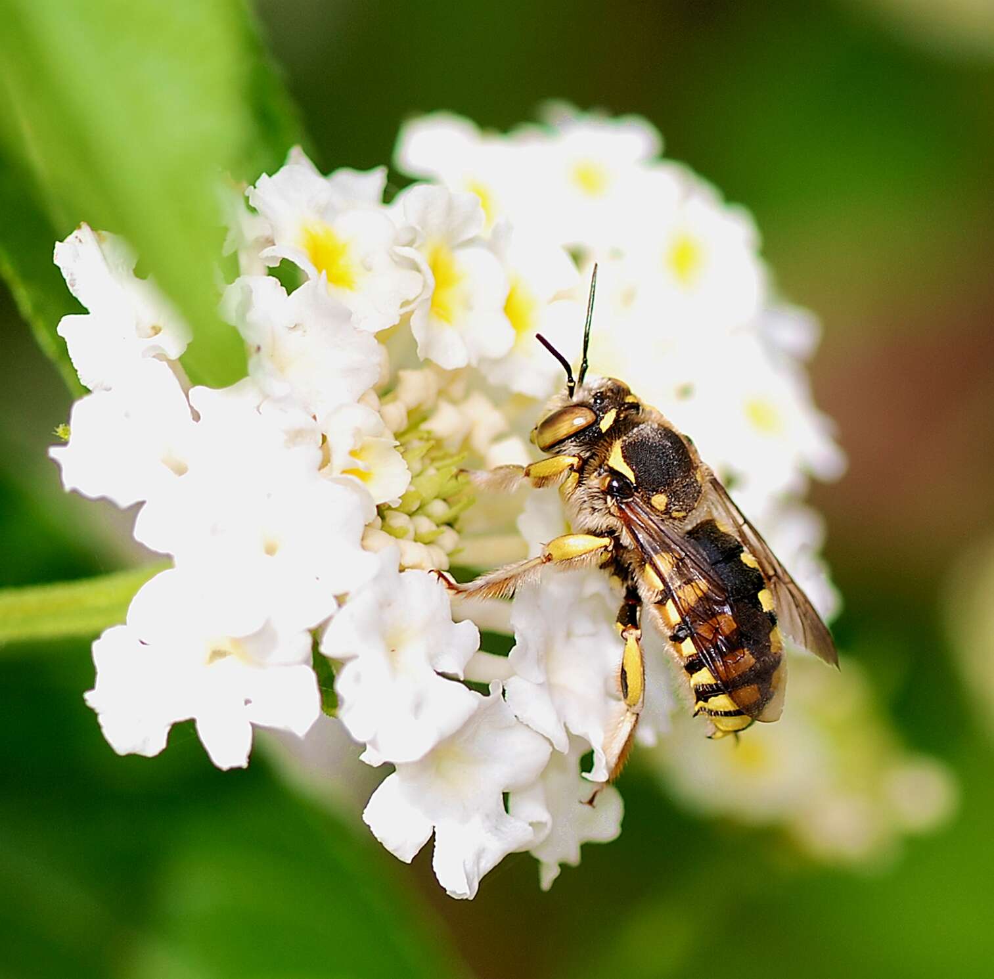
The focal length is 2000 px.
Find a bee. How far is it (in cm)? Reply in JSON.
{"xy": [660, 554], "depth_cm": 6.7}
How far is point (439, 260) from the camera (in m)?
0.07
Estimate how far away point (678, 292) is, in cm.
7.6
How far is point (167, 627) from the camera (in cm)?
5.8
